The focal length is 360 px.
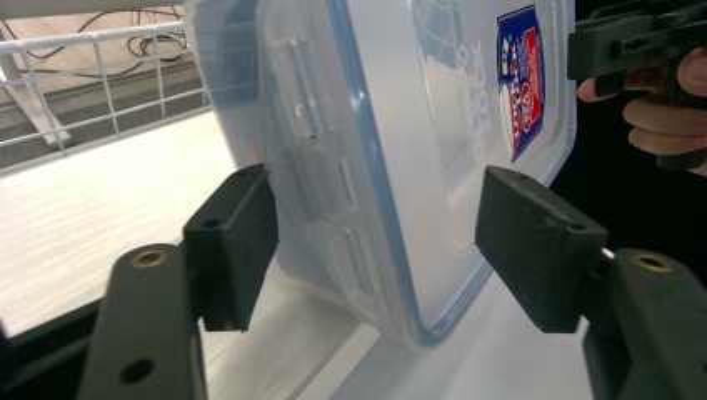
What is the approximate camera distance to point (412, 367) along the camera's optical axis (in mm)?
347

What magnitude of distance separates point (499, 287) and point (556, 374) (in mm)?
105

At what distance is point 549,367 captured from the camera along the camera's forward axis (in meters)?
0.385

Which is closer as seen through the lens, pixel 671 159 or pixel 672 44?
pixel 672 44

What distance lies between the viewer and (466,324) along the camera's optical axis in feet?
1.295

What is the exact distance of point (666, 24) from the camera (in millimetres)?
176

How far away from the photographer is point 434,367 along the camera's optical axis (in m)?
0.352

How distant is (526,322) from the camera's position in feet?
1.366

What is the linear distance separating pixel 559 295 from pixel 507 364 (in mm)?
346

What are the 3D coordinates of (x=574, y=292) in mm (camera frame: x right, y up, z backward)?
(51, -21, -83)

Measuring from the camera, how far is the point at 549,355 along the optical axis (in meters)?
0.395

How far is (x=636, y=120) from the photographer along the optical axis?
0.235m

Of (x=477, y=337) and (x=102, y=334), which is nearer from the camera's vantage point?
(x=102, y=334)

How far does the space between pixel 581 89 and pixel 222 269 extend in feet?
0.829

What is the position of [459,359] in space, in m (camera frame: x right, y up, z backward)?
(0.107, -0.161, -0.365)

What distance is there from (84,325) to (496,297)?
434mm

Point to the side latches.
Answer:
[352, 259]

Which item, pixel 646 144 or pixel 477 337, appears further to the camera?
pixel 477 337
